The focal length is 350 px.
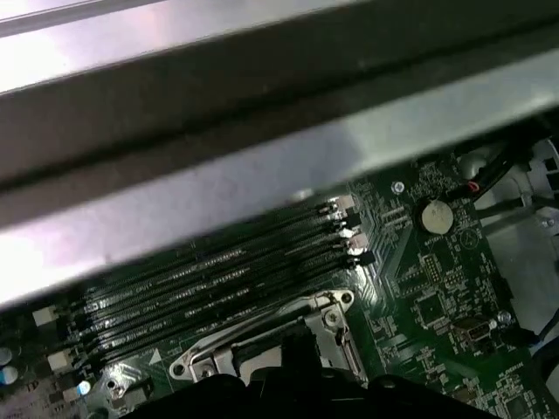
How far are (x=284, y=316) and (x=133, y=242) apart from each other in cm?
15.7

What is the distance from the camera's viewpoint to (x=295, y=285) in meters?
0.184

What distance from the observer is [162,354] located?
17.2 cm

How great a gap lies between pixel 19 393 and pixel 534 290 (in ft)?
0.979

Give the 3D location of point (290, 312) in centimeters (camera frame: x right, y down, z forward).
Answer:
(0.7, 5.2, 18.1)

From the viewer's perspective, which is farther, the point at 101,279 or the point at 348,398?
the point at 101,279

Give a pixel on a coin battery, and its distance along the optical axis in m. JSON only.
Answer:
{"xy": [434, 217], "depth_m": 0.197}

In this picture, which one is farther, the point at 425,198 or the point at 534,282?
the point at 534,282

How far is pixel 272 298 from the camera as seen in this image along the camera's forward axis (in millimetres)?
181

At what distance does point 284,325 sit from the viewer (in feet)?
0.584

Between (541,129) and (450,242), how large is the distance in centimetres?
9.9

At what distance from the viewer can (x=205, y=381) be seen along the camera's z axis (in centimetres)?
9.3

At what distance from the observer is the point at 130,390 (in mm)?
165

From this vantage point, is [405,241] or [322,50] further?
[405,241]

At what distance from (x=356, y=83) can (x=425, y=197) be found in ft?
0.597

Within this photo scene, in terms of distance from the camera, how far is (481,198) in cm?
22.7

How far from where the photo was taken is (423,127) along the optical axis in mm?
39

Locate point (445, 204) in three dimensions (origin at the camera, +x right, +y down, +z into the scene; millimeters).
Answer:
(96, -5, 198)
